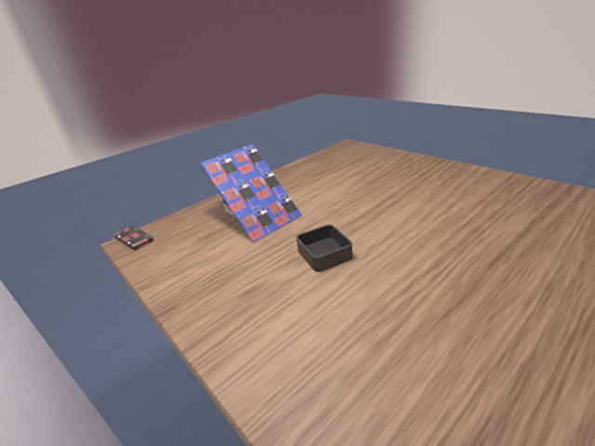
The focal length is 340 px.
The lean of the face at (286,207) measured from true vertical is 47°.
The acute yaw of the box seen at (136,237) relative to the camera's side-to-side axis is 40°.
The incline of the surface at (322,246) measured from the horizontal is 0°.
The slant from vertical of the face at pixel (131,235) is 90°.
